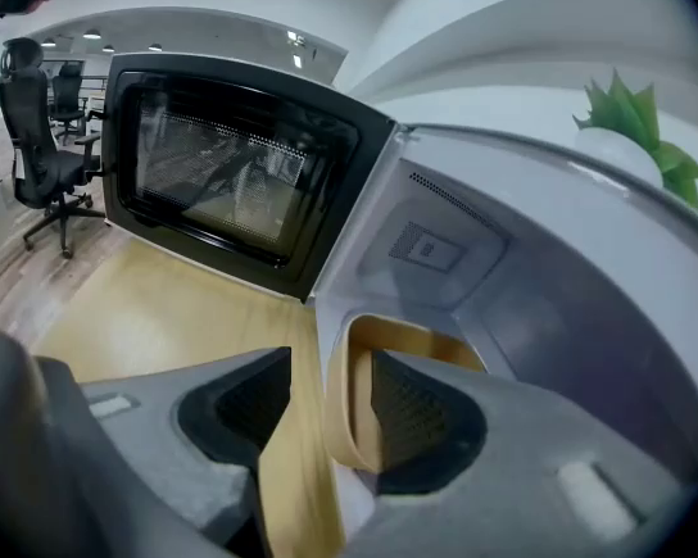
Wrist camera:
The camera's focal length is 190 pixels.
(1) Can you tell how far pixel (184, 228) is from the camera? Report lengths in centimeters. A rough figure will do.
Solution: 20 centimeters
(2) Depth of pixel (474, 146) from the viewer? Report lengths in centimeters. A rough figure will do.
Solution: 9 centimeters
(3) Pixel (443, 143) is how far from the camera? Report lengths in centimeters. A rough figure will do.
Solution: 11 centimeters
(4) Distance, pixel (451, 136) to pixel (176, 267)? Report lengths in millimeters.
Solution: 341 millimeters
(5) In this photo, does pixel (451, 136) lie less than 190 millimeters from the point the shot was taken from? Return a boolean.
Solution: true
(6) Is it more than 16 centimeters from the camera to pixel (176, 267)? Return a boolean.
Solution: true
